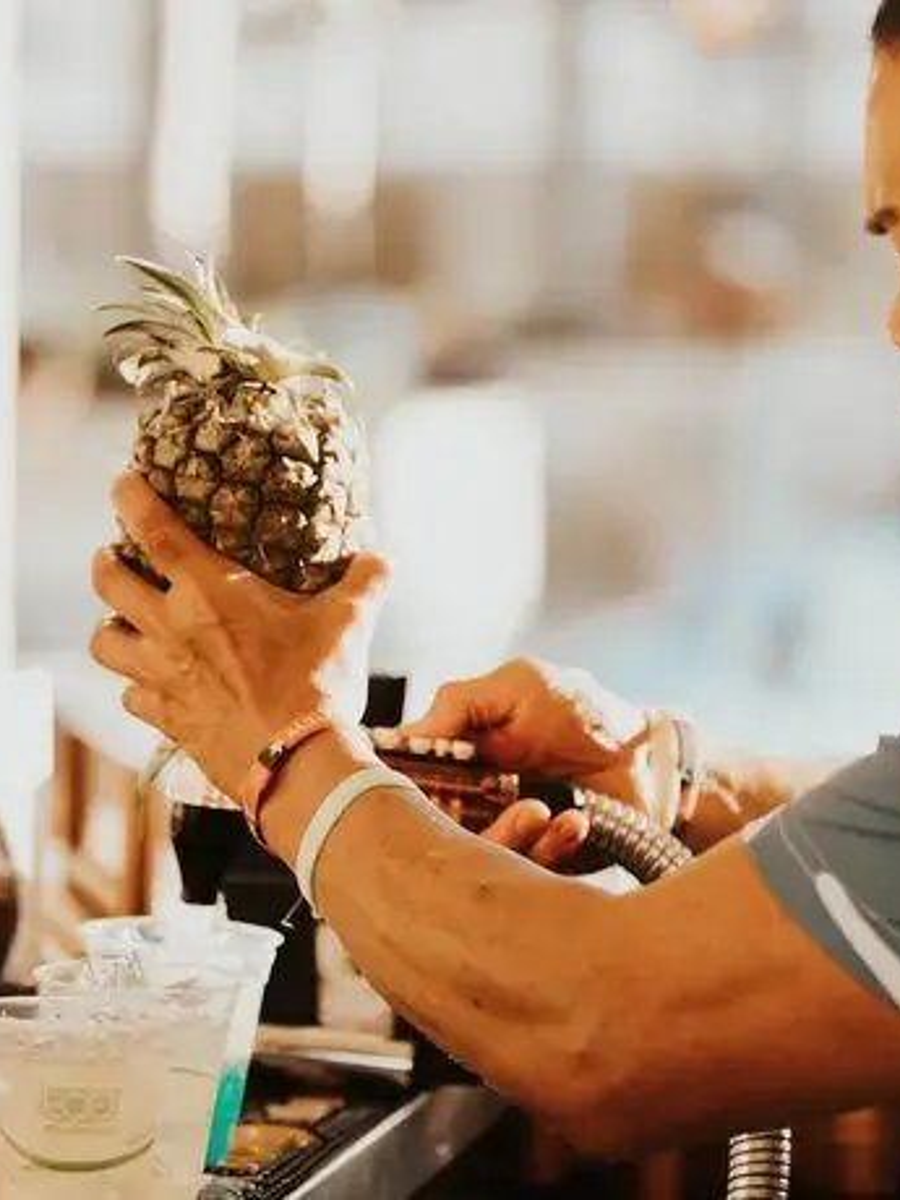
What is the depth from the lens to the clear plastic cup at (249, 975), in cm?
175.8
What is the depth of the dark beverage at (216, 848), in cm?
194.5
